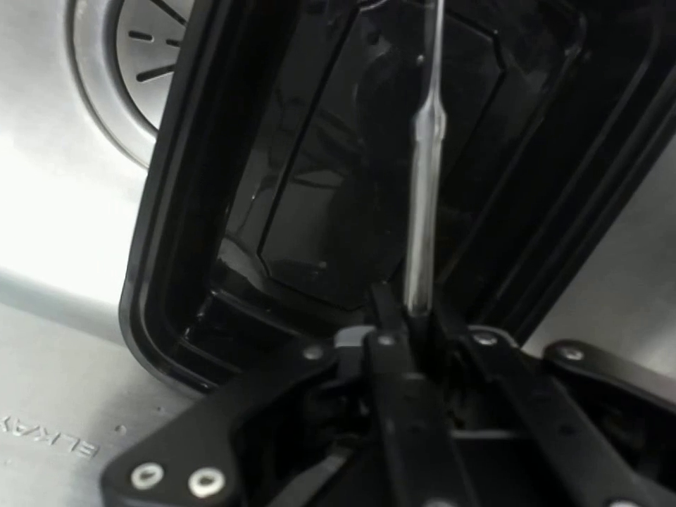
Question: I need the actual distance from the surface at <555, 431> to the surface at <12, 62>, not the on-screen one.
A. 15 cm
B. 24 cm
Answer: B

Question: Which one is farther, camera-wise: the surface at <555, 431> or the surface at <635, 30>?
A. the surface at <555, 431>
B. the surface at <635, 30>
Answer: B

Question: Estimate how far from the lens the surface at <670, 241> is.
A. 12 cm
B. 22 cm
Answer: B

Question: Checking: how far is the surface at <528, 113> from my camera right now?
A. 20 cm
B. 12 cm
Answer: A

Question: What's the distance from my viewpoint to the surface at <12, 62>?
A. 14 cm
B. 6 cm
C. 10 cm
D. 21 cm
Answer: D

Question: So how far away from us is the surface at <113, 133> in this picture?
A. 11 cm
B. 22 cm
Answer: B

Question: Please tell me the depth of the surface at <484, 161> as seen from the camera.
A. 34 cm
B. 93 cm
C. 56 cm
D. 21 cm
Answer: D

